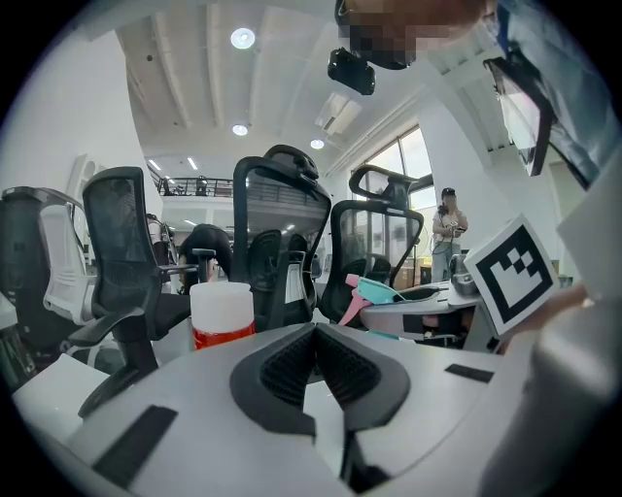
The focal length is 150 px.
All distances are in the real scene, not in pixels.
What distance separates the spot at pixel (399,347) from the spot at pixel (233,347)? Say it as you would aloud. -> ninety-one millimetres
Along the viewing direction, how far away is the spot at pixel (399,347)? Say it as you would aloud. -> sixty-four millimetres
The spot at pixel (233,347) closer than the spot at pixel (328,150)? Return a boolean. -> true
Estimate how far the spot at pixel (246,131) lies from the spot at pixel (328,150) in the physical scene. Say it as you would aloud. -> two thousand nine hundred fifty-seven millimetres
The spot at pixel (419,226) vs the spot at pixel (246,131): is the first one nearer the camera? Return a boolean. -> true
